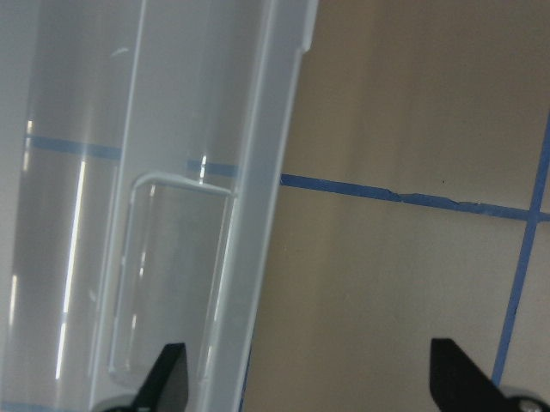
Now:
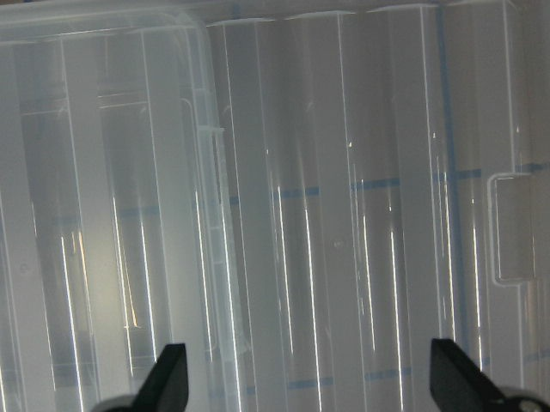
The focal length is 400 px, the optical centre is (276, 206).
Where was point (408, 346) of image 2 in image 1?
hidden
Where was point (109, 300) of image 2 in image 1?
out of view
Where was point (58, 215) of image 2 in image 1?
out of view
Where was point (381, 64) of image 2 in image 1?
out of view
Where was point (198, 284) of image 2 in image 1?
out of view
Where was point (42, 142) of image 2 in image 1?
out of view
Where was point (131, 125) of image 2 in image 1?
out of view
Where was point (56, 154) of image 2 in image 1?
out of view
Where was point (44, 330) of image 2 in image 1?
out of view
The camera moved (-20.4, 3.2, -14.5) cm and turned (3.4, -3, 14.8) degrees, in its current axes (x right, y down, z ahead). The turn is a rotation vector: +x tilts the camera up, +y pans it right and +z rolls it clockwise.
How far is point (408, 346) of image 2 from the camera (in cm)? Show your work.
Same point in image 1: hidden, so can't triangulate
Estimated depth ~ 50.1 cm
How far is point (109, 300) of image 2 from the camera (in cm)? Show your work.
Same point in image 1: out of view, so can't triangulate
Estimated depth ~ 48.7 cm
